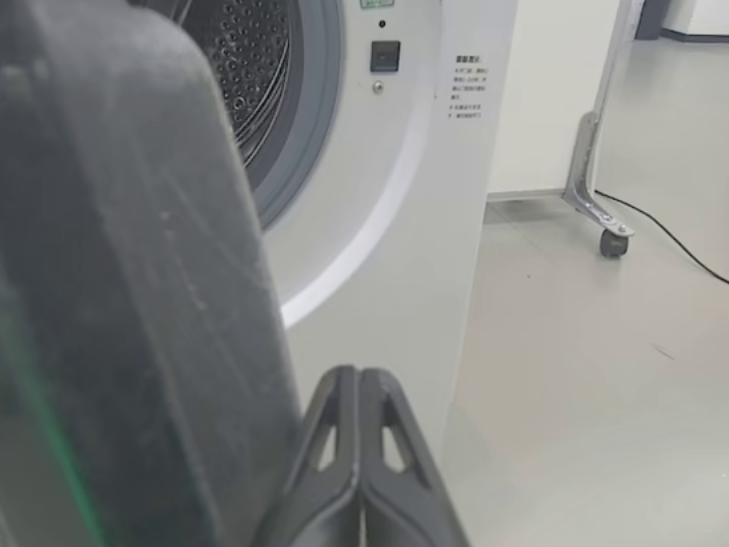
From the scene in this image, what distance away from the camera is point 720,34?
2992 millimetres

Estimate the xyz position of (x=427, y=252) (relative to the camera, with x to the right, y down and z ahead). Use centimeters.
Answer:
(4.9, -1.5, 51.8)

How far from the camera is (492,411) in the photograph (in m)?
0.805

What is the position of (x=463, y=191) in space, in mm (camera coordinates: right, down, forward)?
(74, -61, 498)

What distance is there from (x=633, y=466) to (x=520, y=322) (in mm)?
281

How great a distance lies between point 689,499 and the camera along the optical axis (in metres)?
0.708

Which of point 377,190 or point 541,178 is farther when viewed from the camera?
point 541,178

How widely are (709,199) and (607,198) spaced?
240 mm

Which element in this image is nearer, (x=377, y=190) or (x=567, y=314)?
(x=377, y=190)

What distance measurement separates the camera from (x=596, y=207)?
4.055ft

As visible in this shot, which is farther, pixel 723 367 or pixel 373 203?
pixel 723 367

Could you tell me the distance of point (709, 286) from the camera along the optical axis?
1.110 metres

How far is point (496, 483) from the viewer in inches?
27.75

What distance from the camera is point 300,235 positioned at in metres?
0.489

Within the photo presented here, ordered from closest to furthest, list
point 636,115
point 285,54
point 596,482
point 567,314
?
point 285,54, point 596,482, point 567,314, point 636,115

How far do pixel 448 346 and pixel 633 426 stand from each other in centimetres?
35.7

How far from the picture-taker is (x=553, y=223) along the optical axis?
1272mm

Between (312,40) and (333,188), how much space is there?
0.354 ft

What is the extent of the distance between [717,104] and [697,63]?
67.9 cm

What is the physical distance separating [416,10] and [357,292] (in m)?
0.210

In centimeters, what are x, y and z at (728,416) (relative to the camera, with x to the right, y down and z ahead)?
(45.5, 18.1, 82.8)

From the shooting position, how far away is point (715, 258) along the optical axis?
120.6 centimetres

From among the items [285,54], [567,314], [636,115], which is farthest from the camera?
[636,115]
